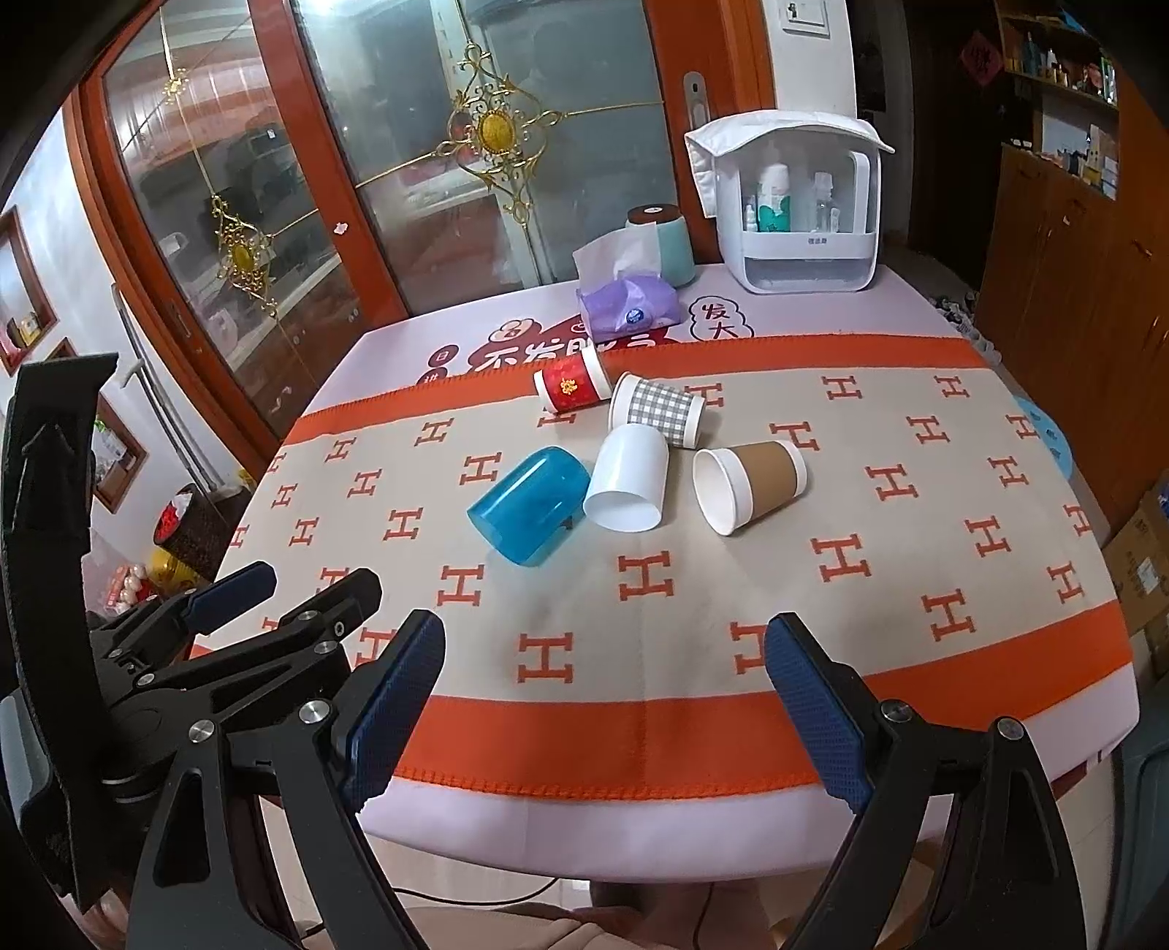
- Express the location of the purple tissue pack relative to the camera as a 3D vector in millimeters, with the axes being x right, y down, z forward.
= (39, -282, 596)
